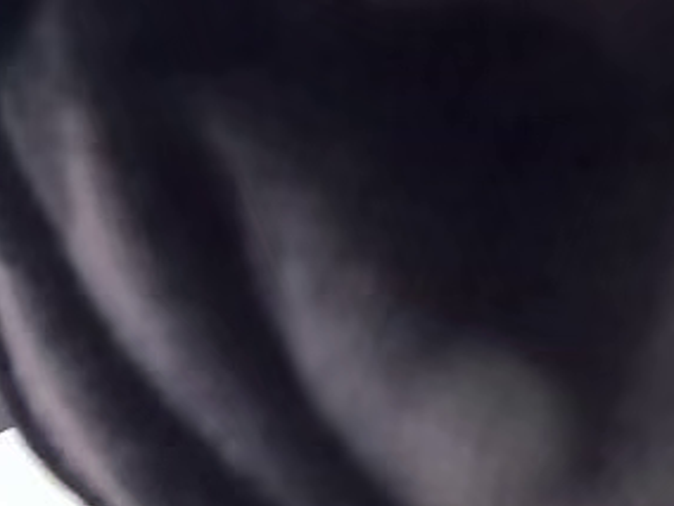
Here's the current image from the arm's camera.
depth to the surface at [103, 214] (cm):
5.9
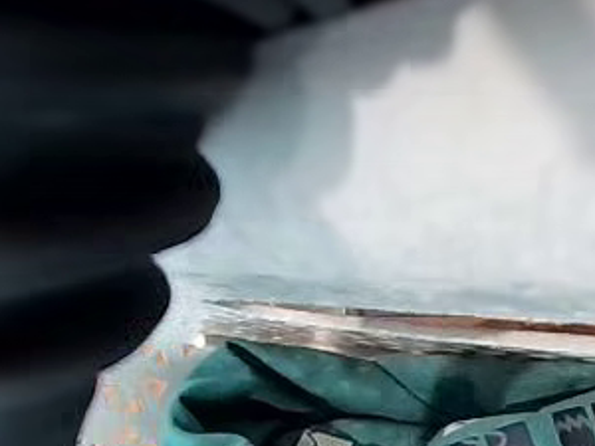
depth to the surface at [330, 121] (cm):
6.8
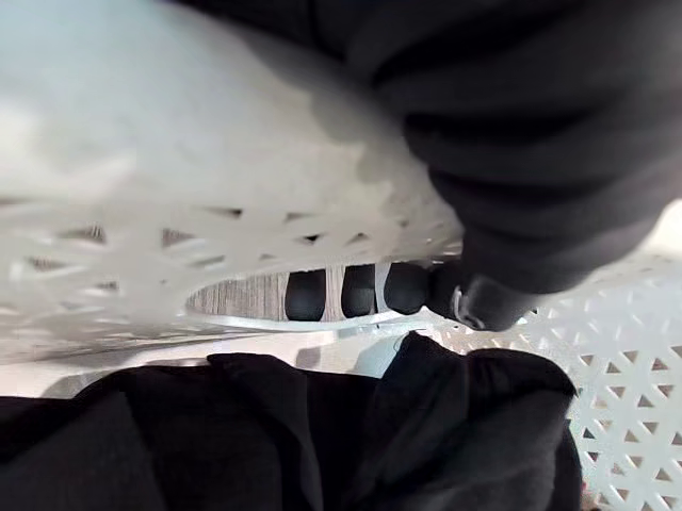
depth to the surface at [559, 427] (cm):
10.8
